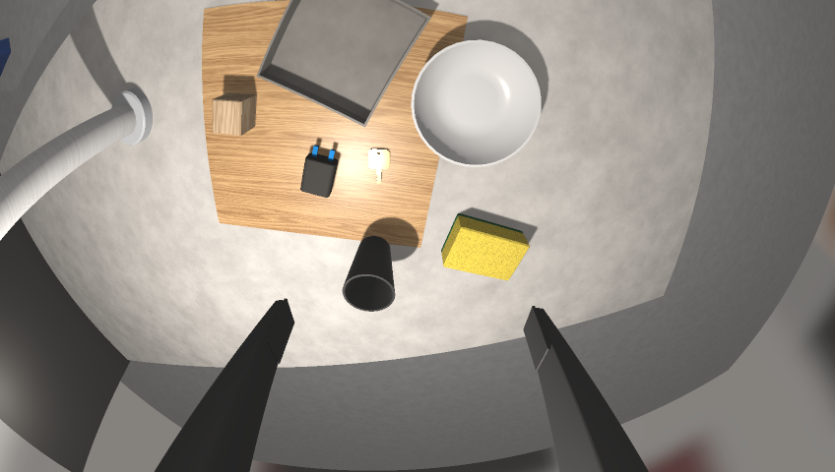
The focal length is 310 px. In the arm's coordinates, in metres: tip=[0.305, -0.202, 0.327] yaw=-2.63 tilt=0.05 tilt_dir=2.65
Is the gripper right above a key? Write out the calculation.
Key: pixel (378, 160)
Spot straight below the gripper: (408, 123)
Offset right in the picture ≈ -0.037 m
Offset up in the picture ≈ -0.050 m
Picture right, in the arm's axes = (cos(yaw), sin(yaw)) = (cos(-2.63), sin(-2.63)) = (-0.872, -0.490)
Picture up, in the arm's axes = (-sin(yaw), cos(yaw)) = (0.490, -0.872)
Move = offset right × picture right + offset up × picture up = -0.037 × (-0.872, -0.490) + (-0.050) × (0.490, -0.872) = (0.008, 0.062) m
New position = tip + move = (0.305, -0.202) + (0.008, 0.062) = (0.313, -0.140) m
Distance to move = √(0.008² + 0.062²) = 0.063 m
Lined up (within 0.02 m)? 0.063 ≥ 0.02, so no
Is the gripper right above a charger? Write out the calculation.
Charger: pixel (319, 173)
Spot straight below the gripper: (408, 123)
Offset right in the picture ≈ -0.111 m
Offset up in the picture ≈ -0.058 m
Picture right, in the arm's axes = (cos(yaw), sin(yaw)) = (cos(-2.63), sin(-2.63)) = (-0.872, -0.490)
Picture up, in the arm's axes = (-sin(yaw), cos(yaw)) = (0.490, -0.872)
Move = offset right × picture right + offset up × picture up = -0.111 × (-0.872, -0.490) + (-0.058) × (0.490, -0.872) = (0.068, 0.105) m
New position = tip + move = (0.305, -0.202) + (0.068, 0.105) = (0.373, -0.097) m
Distance to move = √(0.068² + 0.105²) = 0.125 m
Lined up (within 0.02 m)? 0.125 ≥ 0.02, so no
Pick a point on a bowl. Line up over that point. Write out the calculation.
Bowl: pixel (476, 103)
Spot straight below the gripper: (408, 123)
Offset right in the picture ≈ 0.080 m
Offset up in the picture ≈ 0.031 m
Picture right, in the arm's axes = (cos(yaw), sin(yaw)) = (cos(-2.63), sin(-2.63)) = (-0.872, -0.490)
Picture up, in the arm's axes = (-sin(yaw), cos(yaw)) = (0.490, -0.872)
Move = offset right × picture right + offset up × picture up = 0.080 × (-0.872, -0.490) + 0.031 × (0.490, -0.872) = (-0.055, -0.066) m
New position = tip + move = (0.305, -0.202) + (-0.055, -0.066) = (0.250, -0.268) m
Distance to move = √((-0.055)² + (-0.066)²) = 0.086 m
Already lined up (within 0.02 m)? 0.086 ≥ 0.02, so no
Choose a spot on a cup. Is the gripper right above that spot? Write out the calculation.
Cup: pixel (370, 287)
Spot straight below the gripper: (408, 123)
Offset right in the picture ≈ -0.050 m
Offset up in the picture ≈ -0.221 m
Picture right, in the arm's axes = (cos(yaw), sin(yaw)) = (cos(-2.63), sin(-2.63)) = (-0.872, -0.490)
Picture up, in the arm's axes = (-sin(yaw), cos(yaw)) = (0.490, -0.872)
Move = offset right × picture right + offset up × picture up = -0.050 × (-0.872, -0.490) + (-0.221) × (0.490, -0.872) = (-0.065, 0.217) m
New position = tip + move = (0.305, -0.202) + (-0.065, 0.217) = (0.240, 0.015) m
Distance to move = √((-0.065)² + 0.217²) = 0.227 m
Lined up (within 0.02 m)? 0.227 ≥ 0.02, so no
